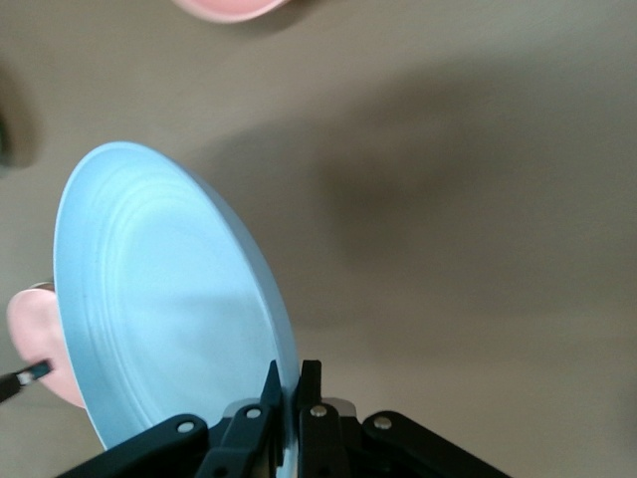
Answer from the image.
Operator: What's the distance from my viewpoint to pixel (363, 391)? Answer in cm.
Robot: 40.9
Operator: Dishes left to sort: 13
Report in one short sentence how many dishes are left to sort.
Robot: There are 13 dishes left to sort.
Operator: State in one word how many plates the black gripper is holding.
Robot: One
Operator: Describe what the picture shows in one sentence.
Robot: A black gripper holds a light blue plate on its edge above a plain greyish-beige surface, with pink objects partly visible nearby.
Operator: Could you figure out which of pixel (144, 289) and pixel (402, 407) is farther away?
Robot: pixel (402, 407)
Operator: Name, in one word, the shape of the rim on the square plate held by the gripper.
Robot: Round
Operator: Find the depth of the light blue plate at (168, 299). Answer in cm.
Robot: 21.7
